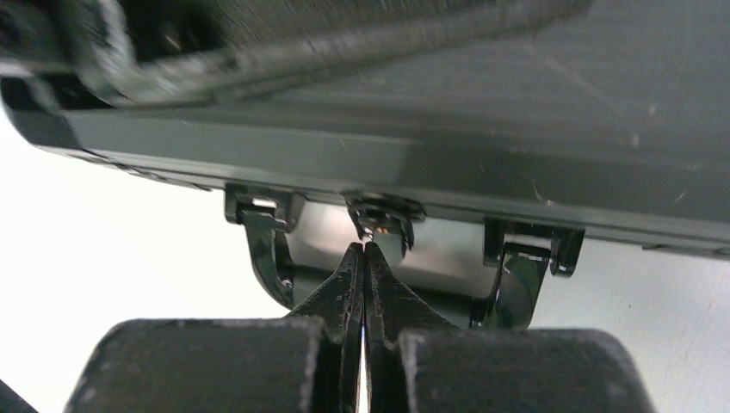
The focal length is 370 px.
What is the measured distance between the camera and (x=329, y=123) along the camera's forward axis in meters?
0.11

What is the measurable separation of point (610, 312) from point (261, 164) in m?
0.17

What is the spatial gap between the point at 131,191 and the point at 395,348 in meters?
0.26

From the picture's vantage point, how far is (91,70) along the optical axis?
0.07m

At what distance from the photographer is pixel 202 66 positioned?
72 mm

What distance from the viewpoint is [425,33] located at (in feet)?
0.24

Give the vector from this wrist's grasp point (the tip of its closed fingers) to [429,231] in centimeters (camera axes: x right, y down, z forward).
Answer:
(3.3, -0.4, 4.5)

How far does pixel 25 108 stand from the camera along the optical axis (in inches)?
5.57

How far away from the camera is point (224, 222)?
0.23m

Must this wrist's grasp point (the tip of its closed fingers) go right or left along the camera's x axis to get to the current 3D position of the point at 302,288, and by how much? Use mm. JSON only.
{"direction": "left", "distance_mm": 31}

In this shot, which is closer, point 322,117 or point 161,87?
point 161,87

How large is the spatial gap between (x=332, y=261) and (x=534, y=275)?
0.10 meters

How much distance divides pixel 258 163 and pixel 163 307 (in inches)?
6.24

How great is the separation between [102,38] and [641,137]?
11.7cm

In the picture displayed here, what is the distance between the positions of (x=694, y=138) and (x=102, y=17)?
12.6 cm

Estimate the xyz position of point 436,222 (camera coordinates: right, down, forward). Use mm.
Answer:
(35, 8, 194)

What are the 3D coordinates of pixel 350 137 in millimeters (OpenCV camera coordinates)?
(-5, -20, 108)

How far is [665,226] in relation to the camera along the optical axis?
0.10 meters

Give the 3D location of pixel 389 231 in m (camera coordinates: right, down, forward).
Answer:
(0.009, 0.010, 0.155)

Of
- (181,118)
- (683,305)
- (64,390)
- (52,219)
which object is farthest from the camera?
(52,219)

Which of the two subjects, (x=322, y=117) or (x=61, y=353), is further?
(x=61, y=353)

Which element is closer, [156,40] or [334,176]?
[156,40]

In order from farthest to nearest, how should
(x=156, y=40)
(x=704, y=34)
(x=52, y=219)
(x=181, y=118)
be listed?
1. (x=52, y=219)
2. (x=181, y=118)
3. (x=704, y=34)
4. (x=156, y=40)

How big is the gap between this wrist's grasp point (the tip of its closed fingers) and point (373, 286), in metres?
0.05

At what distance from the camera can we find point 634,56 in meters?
0.09

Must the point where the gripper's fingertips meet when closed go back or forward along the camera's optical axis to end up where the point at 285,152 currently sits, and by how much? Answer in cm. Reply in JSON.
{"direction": "back", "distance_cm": 3.3}

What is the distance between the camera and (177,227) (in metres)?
0.23
